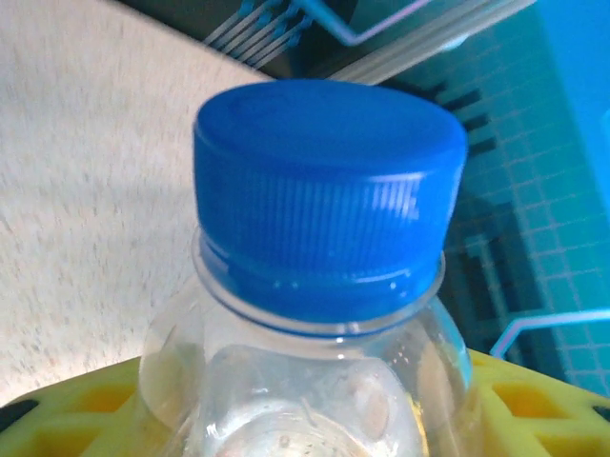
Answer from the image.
What's the z-distance of the spot at (13, 303) from the camera? Reply in plain English.
=> Along the camera's viewing axis, the spot at (13, 303) is 27.3 cm out.
Depth estimate for the spot at (128, 49), please. Reply in plain English.
=> The spot at (128, 49) has a depth from the camera of 42.1 cm.
How far away from the viewer does the spot at (152, 255) sit? Reply in plain English.
=> Along the camera's viewing axis, the spot at (152, 255) is 37.8 cm out.
Order the spot at (254, 187) and the spot at (66, 327) by distance to the camera: which is closest? Reply in plain English.
=> From the camera's viewpoint, the closer of the spot at (254, 187) and the spot at (66, 327) is the spot at (254, 187).
More than 17 cm between the camera and the spot at (94, 260)?
=> Yes.
Distance, the spot at (152, 255) to the spot at (94, 260)? Reply in plain English.
=> The actual distance between the spot at (152, 255) and the spot at (94, 260) is close to 5.9 cm.
How far would I have to move to get from the spot at (13, 303) to the spot at (43, 319) in a straight line? Reply in plain English.
=> The spot at (13, 303) and the spot at (43, 319) are 2.4 cm apart.
